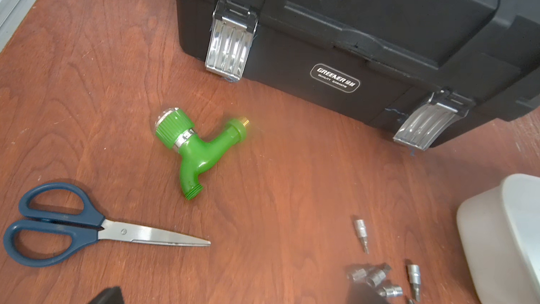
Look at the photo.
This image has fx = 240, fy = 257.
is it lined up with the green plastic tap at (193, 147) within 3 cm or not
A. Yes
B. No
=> B
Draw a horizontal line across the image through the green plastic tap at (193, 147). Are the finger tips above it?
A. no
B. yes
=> A
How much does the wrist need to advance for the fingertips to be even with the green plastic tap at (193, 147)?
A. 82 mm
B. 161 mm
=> B
